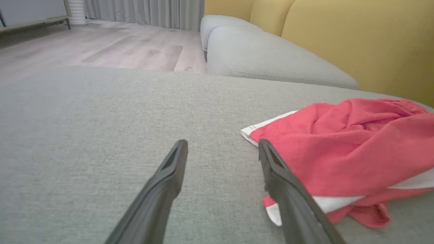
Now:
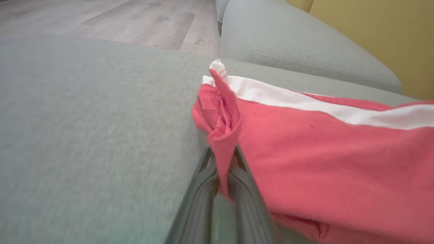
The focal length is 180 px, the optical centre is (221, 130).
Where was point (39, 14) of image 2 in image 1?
[42, 55]
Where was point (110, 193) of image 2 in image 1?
[144, 135]
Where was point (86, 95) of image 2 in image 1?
[119, 96]
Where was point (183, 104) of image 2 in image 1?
[179, 98]
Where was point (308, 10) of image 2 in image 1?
[280, 35]
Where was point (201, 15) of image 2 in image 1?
[188, 47]
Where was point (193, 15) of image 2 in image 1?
[181, 47]
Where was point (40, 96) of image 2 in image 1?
[90, 98]
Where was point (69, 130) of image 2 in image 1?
[114, 112]
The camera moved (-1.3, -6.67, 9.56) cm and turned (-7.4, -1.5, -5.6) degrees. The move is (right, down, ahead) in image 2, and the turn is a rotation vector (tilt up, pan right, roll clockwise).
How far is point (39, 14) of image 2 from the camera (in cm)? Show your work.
Match in image 1: (42, 55)
Lens distortion: too large to triangulate
Estimated depth ≈ 119.5 cm
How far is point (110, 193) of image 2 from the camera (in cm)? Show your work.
Match in image 1: (144, 135)
Lens distortion: small
Corrected for the turn = (144, 135) rotated by (7.4, 1.5, 5.6) degrees = (150, 104)
Shift in y = 104 − 193 = -89 px
Pixels from centre = 104 − 130 = -26 px
Depth = (focal length × move down − pixels from centre × move ahead) ÷ shift = (180 × (-6.67) − (-26) × 9.56) ÷ (-89) = (-1200.6 − (-248.56)) ÷ (-89) = -952.04 ÷ (-89) = 10.7 cm
